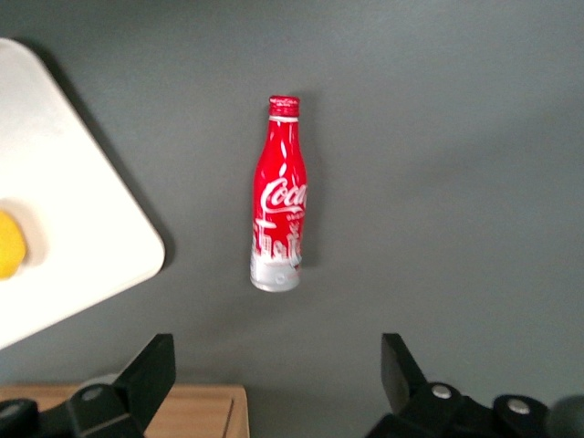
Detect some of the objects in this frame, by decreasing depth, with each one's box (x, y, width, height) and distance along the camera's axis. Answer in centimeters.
- white cutting board: [0, 38, 164, 311], 39.0 cm
- yellow lemon: [0, 210, 26, 70], 37.1 cm
- red Coca-Cola bottle: [250, 96, 57, 196], 31.5 cm

